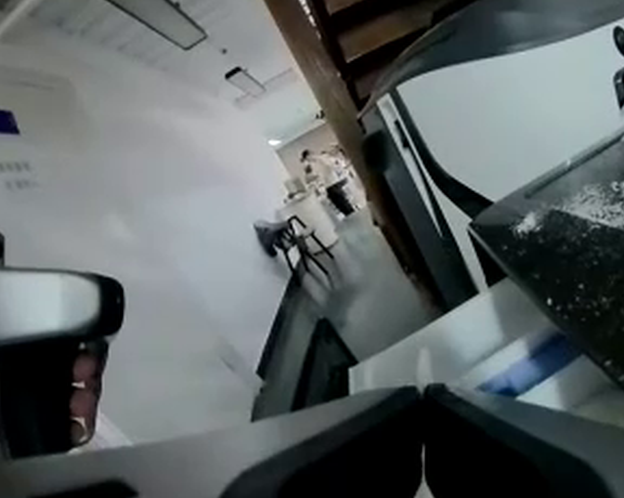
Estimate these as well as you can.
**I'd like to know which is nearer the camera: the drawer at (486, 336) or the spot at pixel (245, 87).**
The drawer at (486, 336)

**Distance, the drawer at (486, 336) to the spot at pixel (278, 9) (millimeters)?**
1660 mm

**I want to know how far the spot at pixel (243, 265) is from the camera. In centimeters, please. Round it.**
281 cm

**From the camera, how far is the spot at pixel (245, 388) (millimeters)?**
1973 mm

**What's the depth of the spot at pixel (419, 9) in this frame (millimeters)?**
1239 mm

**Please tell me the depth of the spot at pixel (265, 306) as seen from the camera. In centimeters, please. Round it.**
277 cm

